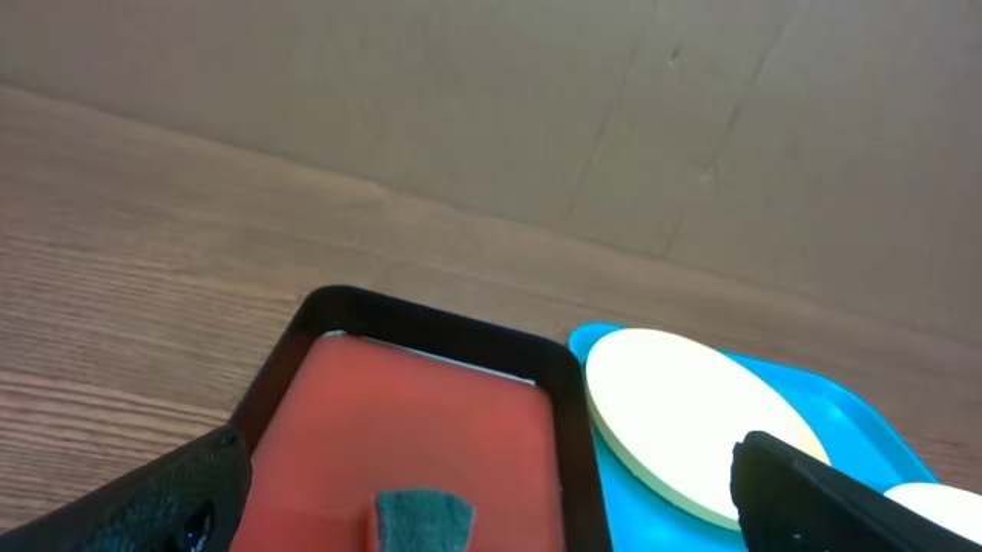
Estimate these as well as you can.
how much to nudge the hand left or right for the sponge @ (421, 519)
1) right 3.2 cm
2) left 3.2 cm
2
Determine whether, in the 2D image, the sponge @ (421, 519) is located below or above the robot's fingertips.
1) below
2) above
1
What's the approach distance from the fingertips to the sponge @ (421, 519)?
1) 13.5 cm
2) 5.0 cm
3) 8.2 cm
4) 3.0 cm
3
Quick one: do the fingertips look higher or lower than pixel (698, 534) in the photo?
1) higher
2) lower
1
